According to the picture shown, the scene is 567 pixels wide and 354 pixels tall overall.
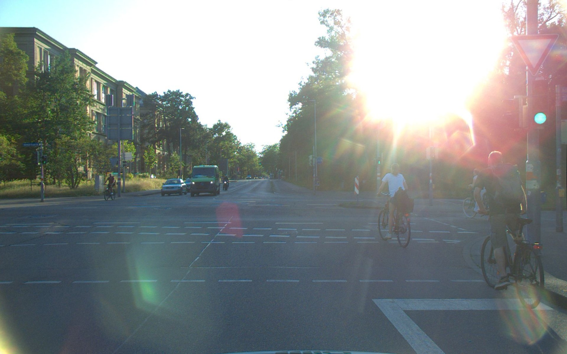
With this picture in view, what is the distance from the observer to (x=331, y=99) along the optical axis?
1940 inches

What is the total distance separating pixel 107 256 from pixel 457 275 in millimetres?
6331

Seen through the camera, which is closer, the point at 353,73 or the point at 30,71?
the point at 353,73

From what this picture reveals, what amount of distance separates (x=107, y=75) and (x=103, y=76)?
2.98ft

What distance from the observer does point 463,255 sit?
9.23 meters

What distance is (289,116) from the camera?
182ft

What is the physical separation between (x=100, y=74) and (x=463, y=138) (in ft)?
173

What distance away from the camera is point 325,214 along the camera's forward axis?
18809mm

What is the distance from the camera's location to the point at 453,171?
4131 centimetres

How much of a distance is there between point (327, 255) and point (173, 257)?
9.61ft

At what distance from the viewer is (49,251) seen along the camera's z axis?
978cm

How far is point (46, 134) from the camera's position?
132ft

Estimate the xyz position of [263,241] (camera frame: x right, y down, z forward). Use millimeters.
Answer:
(-581, 1510, 11261)

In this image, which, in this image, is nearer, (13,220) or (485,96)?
(13,220)

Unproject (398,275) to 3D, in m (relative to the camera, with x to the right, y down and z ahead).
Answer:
(1.73, 1.50, 7.43)

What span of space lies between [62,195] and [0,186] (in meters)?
4.16

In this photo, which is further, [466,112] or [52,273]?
[466,112]

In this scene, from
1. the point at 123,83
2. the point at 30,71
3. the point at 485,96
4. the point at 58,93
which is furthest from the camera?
the point at 123,83

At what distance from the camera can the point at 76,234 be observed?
12.7m

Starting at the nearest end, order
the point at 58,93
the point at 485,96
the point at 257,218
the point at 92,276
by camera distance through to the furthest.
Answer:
1. the point at 92,276
2. the point at 257,218
3. the point at 58,93
4. the point at 485,96

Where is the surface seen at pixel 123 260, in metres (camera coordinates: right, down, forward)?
(-2.97, 1.50, 8.62)

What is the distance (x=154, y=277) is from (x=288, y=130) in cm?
4374

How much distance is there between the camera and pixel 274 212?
19.4 meters
